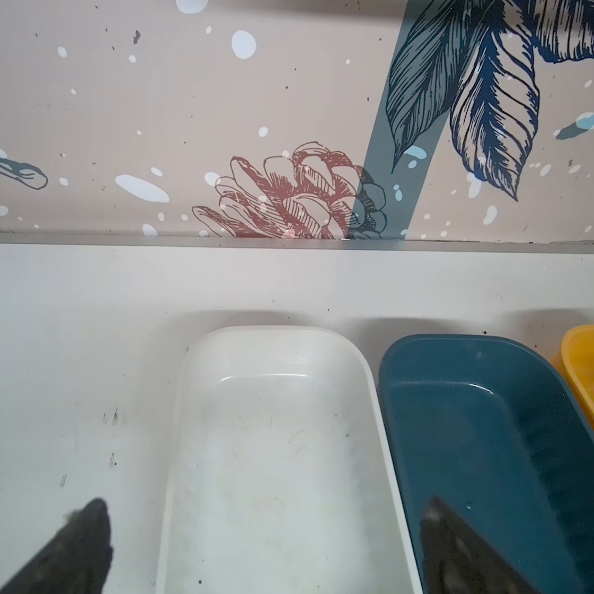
how far left or right do the fingers have to go to be in line with the blue box at (528,440)
Answer in cm. Leave out the unit. Positive means right.
24.9
How far should you strafe to line up with the white box at (268,440)? Answer in cm. Leave out the unit. Count right as positive.
0.6
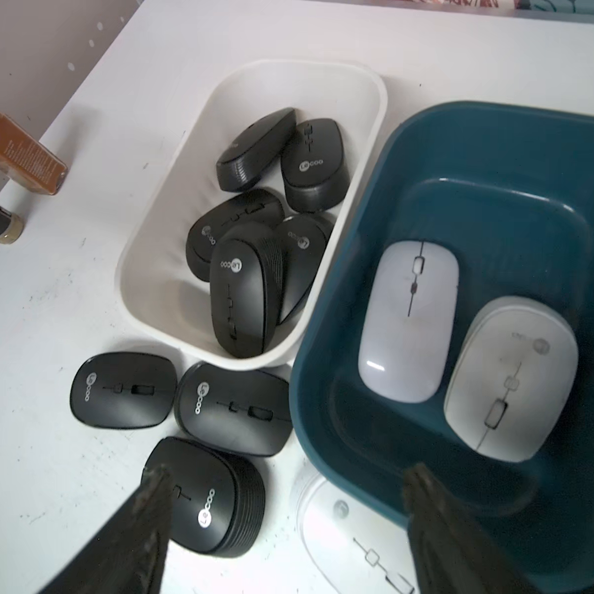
how far left or right do the fingers have to go to be in line with the teal bin at (512,139)
Answer in cm. Leave out the unit. Count right as positive.
15.4
